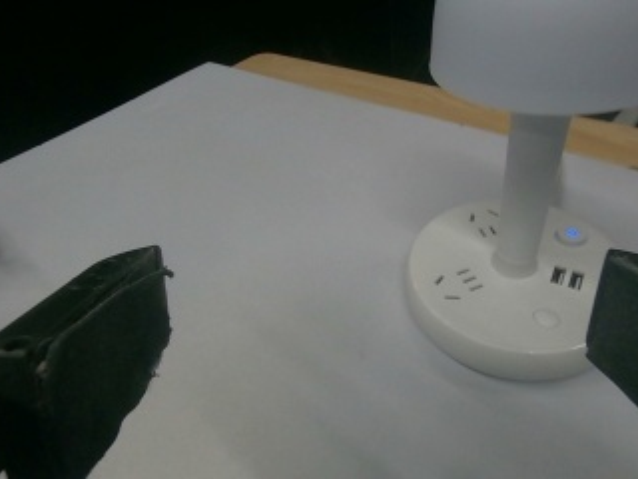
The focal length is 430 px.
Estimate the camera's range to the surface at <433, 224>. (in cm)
26.9 cm.
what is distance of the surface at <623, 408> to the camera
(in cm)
19.9 cm.
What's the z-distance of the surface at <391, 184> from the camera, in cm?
35.2 cm.
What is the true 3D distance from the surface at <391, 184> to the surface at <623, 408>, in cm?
21.4 cm.
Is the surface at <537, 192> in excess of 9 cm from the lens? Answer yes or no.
Yes.
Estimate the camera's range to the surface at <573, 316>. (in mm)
206 mm.
